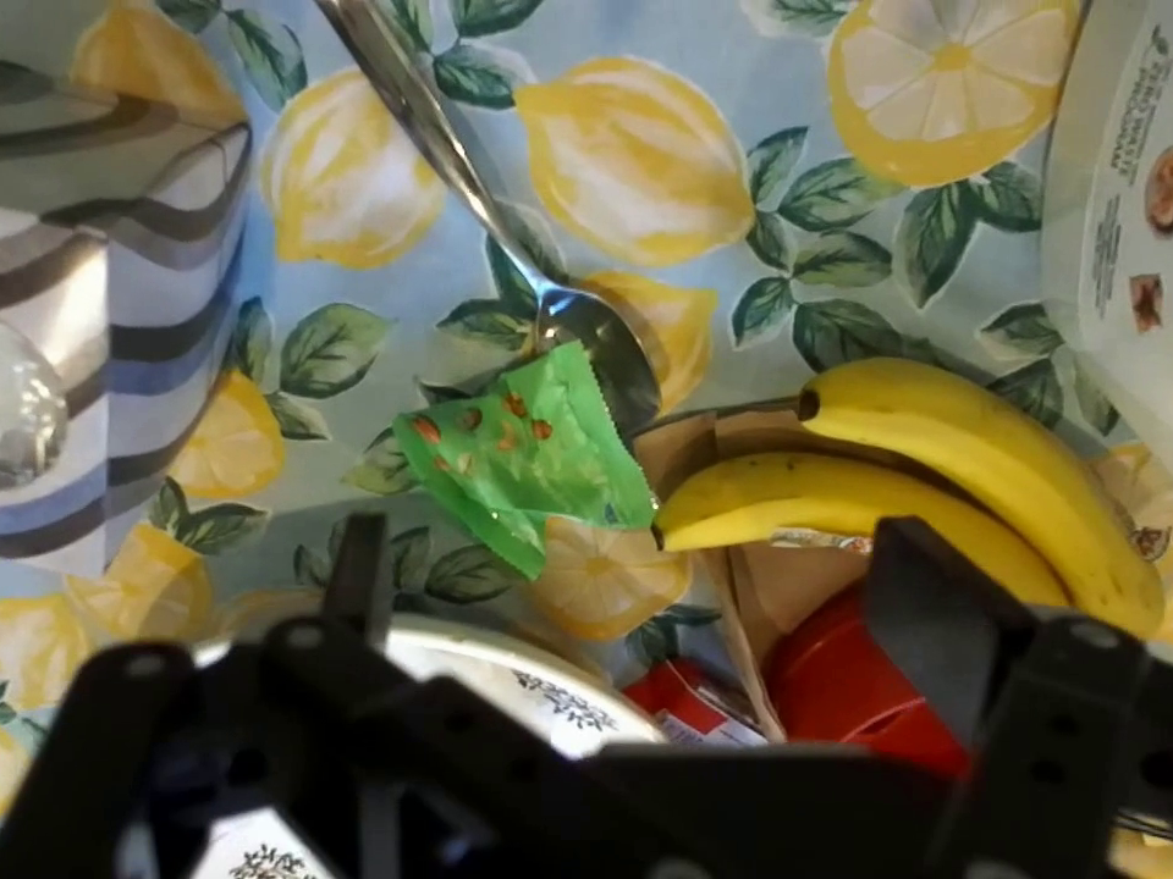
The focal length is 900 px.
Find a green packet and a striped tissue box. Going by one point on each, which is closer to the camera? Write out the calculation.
Green packet: at (519, 459), depth: about 35.6 cm
Striped tissue box: at (37, 191), depth: about 23.0 cm
Comparison: 23.0 < 35.6
Closer: striped tissue box
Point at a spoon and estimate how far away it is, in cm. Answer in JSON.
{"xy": [574, 319], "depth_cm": 34.5}
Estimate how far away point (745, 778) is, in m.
0.092
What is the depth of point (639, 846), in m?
0.073
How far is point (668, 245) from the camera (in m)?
0.336
